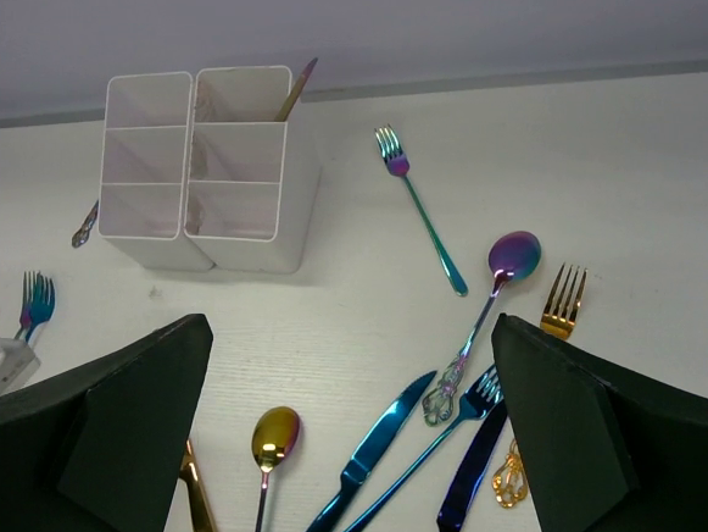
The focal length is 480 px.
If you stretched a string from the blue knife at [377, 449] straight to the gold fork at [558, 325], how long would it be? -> 18.6 centimeters
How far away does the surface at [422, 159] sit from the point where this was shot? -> 52.0 centimeters
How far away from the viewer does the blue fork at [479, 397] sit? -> 39.9 centimeters
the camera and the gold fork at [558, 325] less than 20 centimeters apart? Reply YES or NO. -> NO
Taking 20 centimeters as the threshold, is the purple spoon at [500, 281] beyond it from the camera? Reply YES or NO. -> YES
